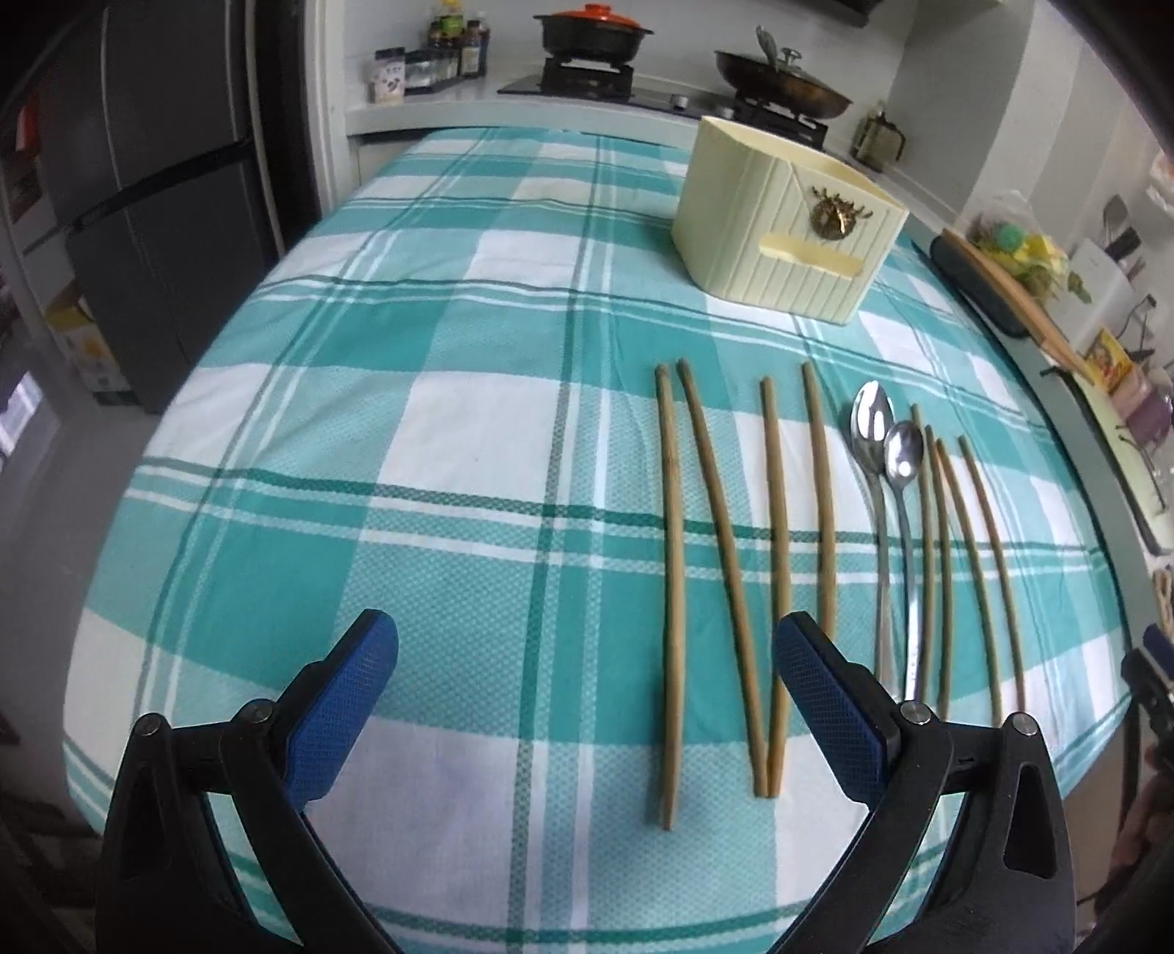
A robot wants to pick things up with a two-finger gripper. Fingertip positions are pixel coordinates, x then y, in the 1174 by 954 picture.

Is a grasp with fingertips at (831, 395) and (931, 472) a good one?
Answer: Yes

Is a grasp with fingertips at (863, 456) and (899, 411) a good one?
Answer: No

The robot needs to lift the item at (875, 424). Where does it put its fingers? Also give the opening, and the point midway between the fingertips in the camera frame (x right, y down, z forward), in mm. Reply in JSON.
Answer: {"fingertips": [[836, 412], [924, 462]], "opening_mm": 76, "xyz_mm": [190, -31, 241]}

